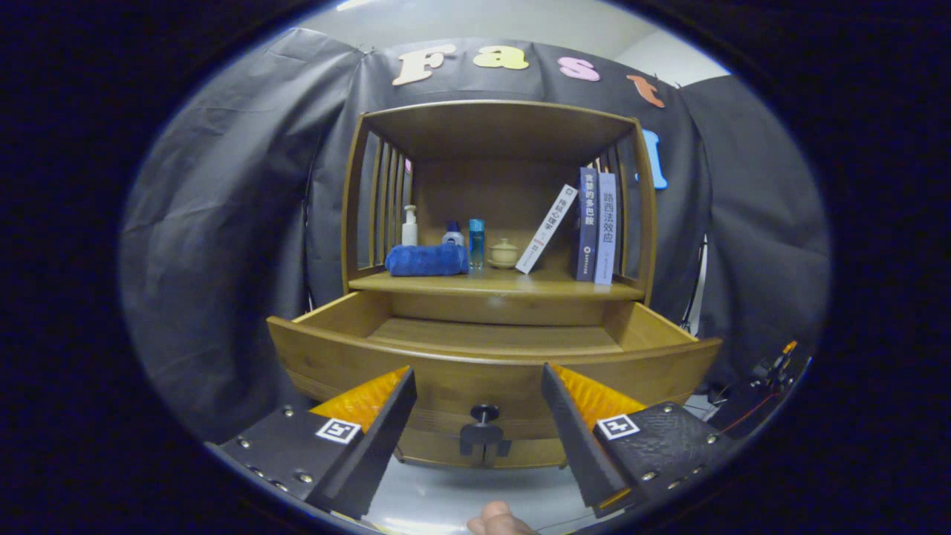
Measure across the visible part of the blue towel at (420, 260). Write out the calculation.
True span: about 16.5 cm
Opposite edges: (385, 261), (467, 259)
Span in the image = sqrt((467 - 385)^2 + (261 - 259)^2) = 82 px
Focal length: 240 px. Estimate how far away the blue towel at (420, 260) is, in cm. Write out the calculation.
Distance = focal length * true span / span in the image = 240 * 16.5 / 82 = 48.3 cm
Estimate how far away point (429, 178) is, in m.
0.665
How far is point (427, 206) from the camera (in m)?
0.681
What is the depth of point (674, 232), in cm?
69.3
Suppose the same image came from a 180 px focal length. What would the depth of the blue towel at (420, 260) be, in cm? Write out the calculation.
Distance = focal length * true span / span in the image = 180 * 16.5 / 82 = 36.2 cm
